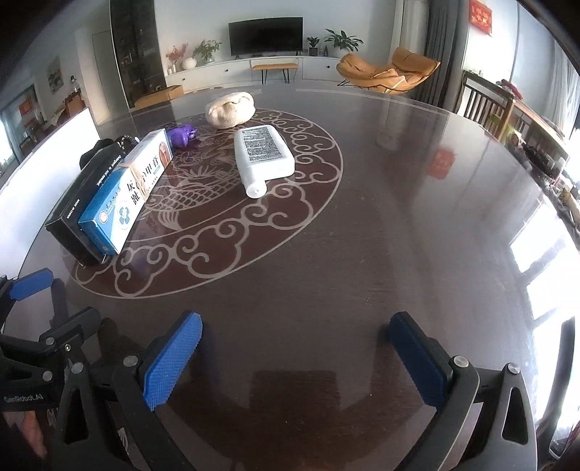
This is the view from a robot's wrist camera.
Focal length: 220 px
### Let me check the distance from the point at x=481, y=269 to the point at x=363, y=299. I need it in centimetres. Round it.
It's about 10 centimetres.

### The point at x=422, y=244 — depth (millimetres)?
About 135 millimetres from the camera.

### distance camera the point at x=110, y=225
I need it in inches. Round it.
The depth is 5 inches.

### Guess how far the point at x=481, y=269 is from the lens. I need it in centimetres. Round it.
Somewhere near 12 centimetres.

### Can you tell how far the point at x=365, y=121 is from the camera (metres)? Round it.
About 0.26 metres.

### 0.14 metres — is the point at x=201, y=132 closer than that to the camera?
No

